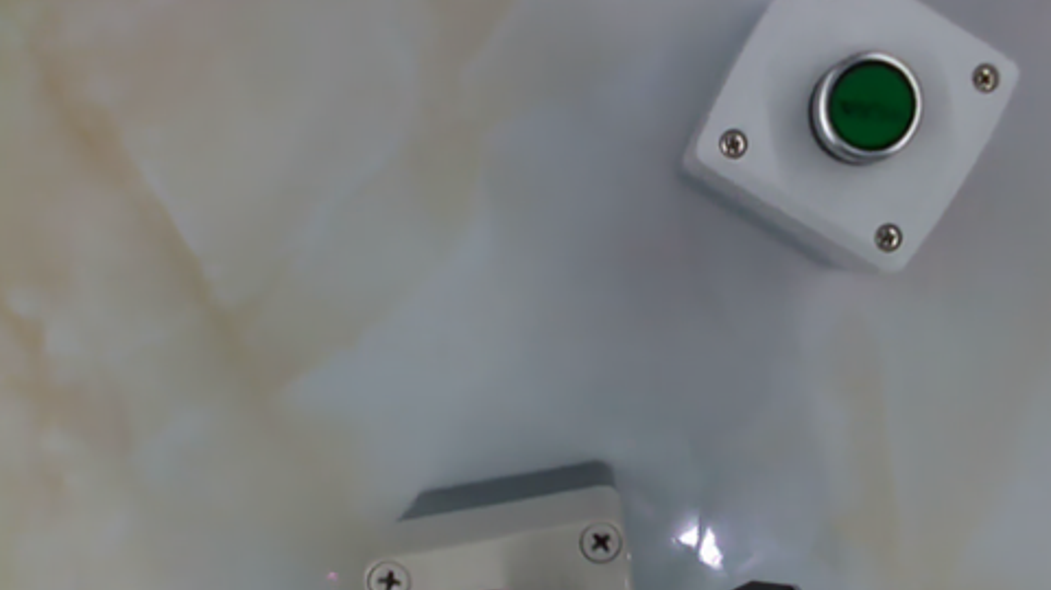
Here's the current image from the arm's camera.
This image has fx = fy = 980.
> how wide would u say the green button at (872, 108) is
2.4 centimeters
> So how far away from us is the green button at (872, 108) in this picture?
27.2 centimeters
